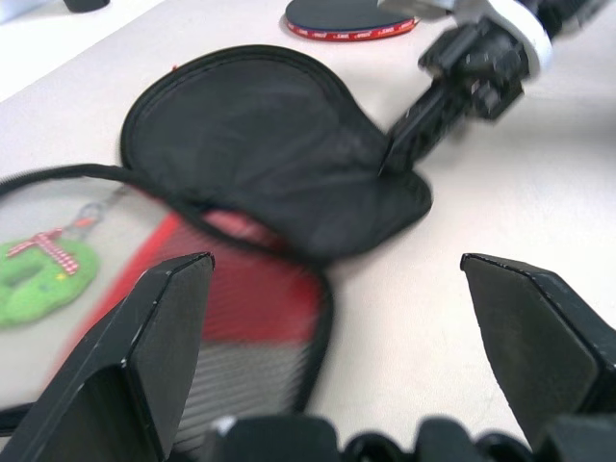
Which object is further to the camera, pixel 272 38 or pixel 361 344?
pixel 272 38

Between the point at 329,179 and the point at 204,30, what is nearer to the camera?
the point at 329,179

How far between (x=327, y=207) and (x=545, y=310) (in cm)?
17.2

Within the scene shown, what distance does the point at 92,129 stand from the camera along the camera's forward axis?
0.332m

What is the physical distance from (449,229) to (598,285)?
7.9cm

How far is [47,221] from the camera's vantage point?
0.846 feet

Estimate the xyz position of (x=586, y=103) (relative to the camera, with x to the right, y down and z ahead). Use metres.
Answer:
(0.217, -0.102, 0.290)

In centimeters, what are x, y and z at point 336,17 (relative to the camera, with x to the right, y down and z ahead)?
(3.3, -24.4, 42.3)

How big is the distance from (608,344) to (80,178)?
320 mm

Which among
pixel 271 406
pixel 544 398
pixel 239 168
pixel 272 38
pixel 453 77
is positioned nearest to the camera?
pixel 544 398

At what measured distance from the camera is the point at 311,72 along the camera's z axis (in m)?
0.332

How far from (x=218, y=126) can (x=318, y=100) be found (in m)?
0.083

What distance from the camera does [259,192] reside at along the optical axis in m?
0.249

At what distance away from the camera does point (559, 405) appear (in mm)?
67

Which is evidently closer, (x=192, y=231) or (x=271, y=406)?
(x=271, y=406)

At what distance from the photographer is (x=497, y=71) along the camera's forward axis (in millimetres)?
193

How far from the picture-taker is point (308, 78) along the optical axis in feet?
1.080

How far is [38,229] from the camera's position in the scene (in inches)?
10.00

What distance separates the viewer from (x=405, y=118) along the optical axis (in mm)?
234

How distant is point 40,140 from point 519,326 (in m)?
0.387

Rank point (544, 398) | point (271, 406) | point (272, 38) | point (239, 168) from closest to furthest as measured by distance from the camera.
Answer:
point (544, 398) → point (271, 406) → point (239, 168) → point (272, 38)

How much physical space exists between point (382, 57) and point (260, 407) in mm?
337

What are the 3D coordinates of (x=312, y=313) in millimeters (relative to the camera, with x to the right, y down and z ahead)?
(3, 40, 193)
